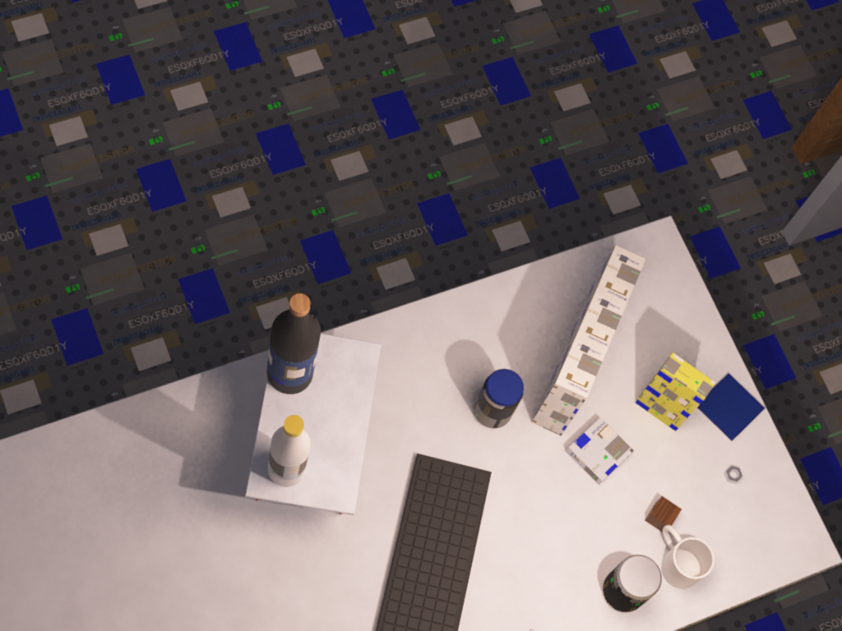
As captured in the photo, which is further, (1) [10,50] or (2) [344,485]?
(1) [10,50]

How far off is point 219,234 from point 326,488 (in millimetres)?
1401

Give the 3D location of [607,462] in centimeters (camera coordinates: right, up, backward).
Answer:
(31.6, -25.1, -272.4)

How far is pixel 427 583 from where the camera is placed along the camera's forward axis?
262.1 centimetres

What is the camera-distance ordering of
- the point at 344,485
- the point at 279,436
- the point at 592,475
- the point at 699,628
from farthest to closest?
the point at 699,628 > the point at 592,475 > the point at 344,485 > the point at 279,436

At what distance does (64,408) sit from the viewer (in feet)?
11.90

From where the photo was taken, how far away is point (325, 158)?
394.7 cm

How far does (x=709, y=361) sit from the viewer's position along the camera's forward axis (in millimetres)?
2848

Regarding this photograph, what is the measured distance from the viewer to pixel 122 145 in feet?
12.77

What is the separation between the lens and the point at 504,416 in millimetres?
2685

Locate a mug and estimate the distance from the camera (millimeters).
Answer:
[686,559], 2701 millimeters

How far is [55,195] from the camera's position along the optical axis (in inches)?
150.42

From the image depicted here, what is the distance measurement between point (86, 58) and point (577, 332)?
6.090ft

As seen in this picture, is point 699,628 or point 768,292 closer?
point 699,628

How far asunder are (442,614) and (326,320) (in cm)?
130.2

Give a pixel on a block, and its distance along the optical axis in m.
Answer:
(663, 513), 2.689 m

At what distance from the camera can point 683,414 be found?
2.72 metres

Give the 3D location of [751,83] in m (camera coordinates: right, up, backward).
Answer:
(0.861, 0.606, -4.183)

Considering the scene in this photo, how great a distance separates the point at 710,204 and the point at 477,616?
1727 mm
